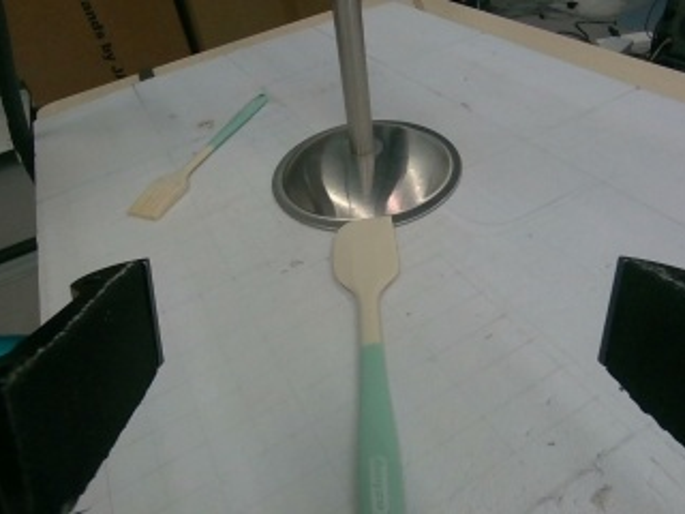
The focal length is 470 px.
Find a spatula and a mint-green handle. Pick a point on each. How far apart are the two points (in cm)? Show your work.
Spatula: pixel (364, 255), depth ≈ 29.2 cm
Mint-green handle: pixel (382, 489), depth ≈ 19.2 cm
Difference in the image plane ≈ 9.7 cm
Depth difference = 29.2 - 19.2 = 10.0 cm
Total distance = √(difference in the image plane² + depth difference²) = √(9.7² + 10.0²) = 13.9 cm
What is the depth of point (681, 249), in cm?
26.1
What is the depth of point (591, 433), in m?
0.20
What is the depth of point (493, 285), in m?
0.26
